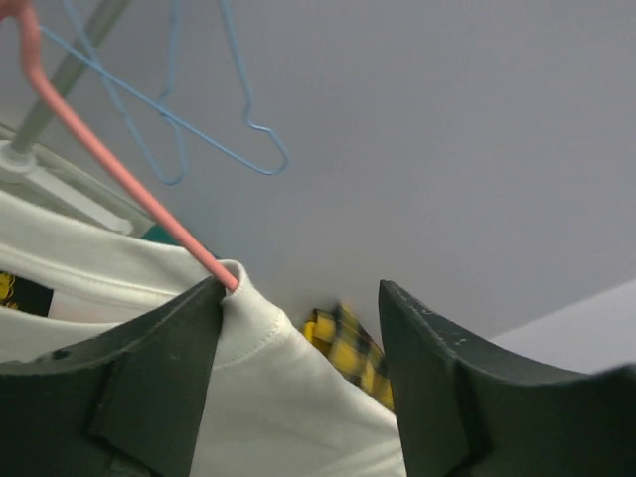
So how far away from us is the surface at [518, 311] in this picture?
Approximately 90.4 cm.
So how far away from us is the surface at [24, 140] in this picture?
Approximately 52.7 cm.
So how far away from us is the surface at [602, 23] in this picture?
Approximately 50.3 cm.
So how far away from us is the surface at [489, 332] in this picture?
Approximately 96.0 cm.
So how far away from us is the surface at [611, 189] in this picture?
Approximately 67.5 cm.
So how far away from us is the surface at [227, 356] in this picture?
Approximately 15.5 cm.
